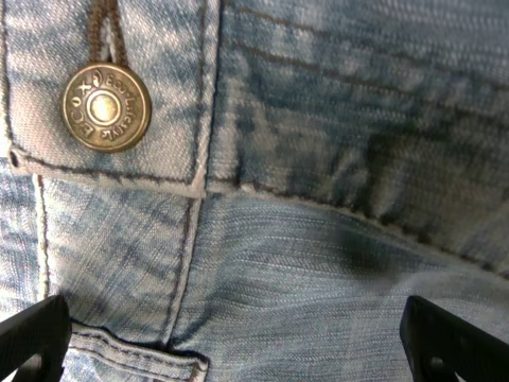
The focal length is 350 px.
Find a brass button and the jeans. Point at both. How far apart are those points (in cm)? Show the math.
Brass button: pixel (106, 99), depth ≈ 8.1 cm
Jeans: pixel (345, 178), depth ≈ 9.1 cm
Difference in the image plane ≈ 6.2 cm
Depth difference = 9.1 - 8.1 = 1.0 cm
Distance = √(difference in the image plane² + depth difference²) = √(6.2² + 1.0²) = 6.3 cm
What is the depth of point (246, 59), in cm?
8.0
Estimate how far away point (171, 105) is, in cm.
8.3
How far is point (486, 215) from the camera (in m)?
0.094
